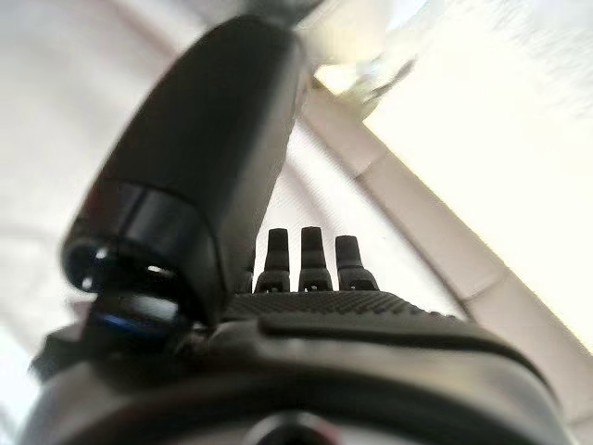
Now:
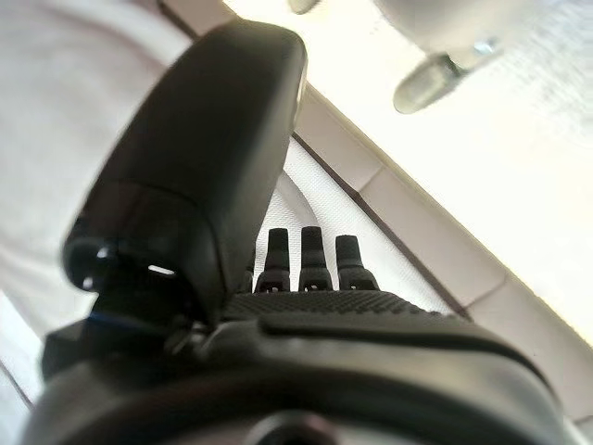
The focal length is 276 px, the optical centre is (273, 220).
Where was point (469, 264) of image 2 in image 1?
[471, 257]
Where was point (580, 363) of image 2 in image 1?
[574, 363]
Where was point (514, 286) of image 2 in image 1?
[514, 282]
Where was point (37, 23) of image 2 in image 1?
out of view
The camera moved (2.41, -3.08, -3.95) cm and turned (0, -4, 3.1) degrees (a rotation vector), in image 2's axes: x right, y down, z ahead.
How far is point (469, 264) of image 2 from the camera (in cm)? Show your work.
In image 1: (471, 257)
Lens distortion: small
Without the rotation = (471, 257) rotated by (0, 4, -3.1) degrees = (504, 247)
Shift in x = 504 − 469 = 35 px
Pixels from centre = 504 − 273 = 231 px
Depth = (focal length × move right − pixels from centre × move ahead) / shift = (276 × 2.41 − 231 × (-3.95)) / 35 = (665.16 − (-912.45)) / 35 = 1577.61 / 35 = 45.1 cm
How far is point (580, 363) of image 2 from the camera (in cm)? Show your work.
In image 1: (574, 363)
Lens distortion: too large to triangulate
Depth ≈ 43.2 cm
